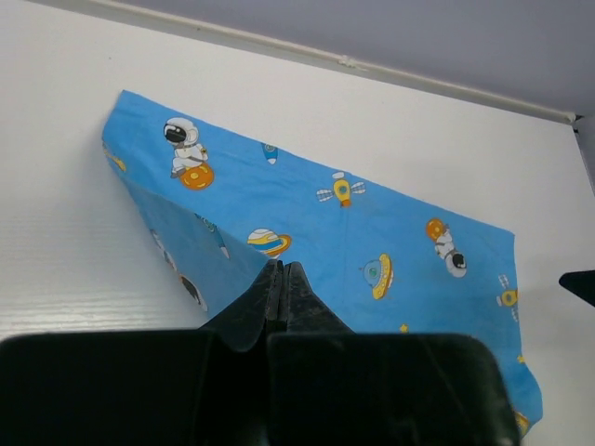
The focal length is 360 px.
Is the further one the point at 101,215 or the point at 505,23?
the point at 505,23

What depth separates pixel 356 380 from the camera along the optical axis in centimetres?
3.1

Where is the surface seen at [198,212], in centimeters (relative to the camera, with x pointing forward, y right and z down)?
(36.3, -10.1, -1.6)

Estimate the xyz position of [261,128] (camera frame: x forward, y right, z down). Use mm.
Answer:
(424, -45, -116)

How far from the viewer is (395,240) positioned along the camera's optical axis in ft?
1.477

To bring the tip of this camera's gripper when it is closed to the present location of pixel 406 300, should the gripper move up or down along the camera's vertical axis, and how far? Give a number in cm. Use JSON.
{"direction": "down", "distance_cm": 6.9}

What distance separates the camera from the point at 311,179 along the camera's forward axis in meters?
0.428

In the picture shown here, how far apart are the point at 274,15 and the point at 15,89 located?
29.4 cm

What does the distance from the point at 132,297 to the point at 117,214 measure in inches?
3.11

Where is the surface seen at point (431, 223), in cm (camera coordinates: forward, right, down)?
(48.1, 17.4, -0.6)

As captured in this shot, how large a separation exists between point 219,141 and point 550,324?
1.694 ft

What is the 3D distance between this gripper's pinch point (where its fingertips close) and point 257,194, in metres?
0.254

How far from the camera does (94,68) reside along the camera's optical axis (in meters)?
0.369

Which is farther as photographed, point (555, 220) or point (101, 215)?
point (555, 220)

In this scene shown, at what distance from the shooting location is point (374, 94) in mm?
514

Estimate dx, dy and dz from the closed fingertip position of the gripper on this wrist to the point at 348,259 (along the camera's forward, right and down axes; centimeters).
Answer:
(26.6, 6.0, 2.0)

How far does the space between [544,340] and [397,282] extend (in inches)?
9.90

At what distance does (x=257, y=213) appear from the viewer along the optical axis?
1.272 ft

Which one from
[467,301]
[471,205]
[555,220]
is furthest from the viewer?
[555,220]

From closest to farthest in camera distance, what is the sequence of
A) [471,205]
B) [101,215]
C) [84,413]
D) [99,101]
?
[84,413]
[101,215]
[99,101]
[471,205]

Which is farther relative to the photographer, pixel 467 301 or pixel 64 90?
pixel 467 301

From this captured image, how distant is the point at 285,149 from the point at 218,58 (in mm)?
137

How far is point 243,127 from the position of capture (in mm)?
415

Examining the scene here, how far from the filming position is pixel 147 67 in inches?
15.46

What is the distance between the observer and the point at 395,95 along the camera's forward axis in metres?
0.531

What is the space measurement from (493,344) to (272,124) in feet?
1.282

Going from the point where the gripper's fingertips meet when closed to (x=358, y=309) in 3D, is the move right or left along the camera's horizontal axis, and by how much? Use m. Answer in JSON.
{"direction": "right", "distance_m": 0.070}
